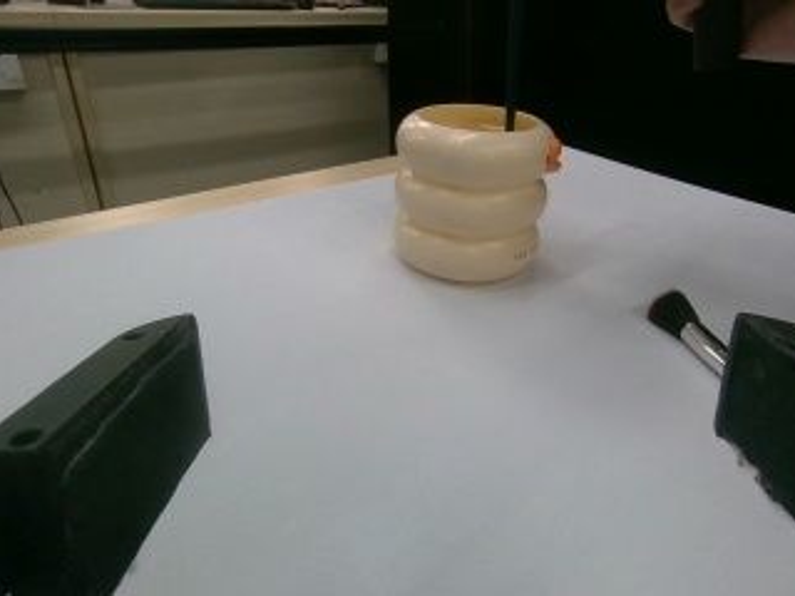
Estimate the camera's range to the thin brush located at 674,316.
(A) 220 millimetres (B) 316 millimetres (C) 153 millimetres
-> (B)
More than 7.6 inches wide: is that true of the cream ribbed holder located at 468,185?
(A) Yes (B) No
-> (B)
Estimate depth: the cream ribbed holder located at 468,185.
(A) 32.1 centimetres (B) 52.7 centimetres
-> (A)
